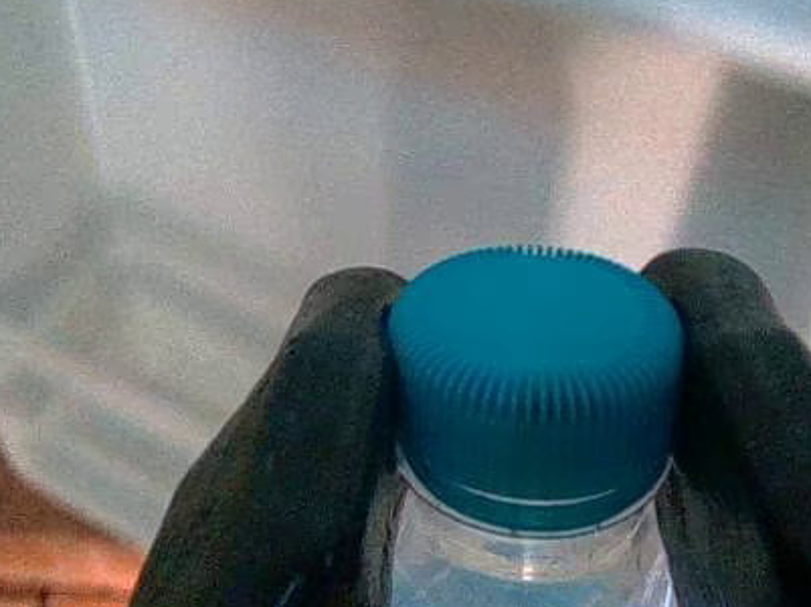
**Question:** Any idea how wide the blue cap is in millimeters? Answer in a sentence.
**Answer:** To fit around the blue cap, the fingers should spread 25 mm.

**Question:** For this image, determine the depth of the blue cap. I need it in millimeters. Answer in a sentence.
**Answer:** The camera is separated from the blue cap by 74 mm.

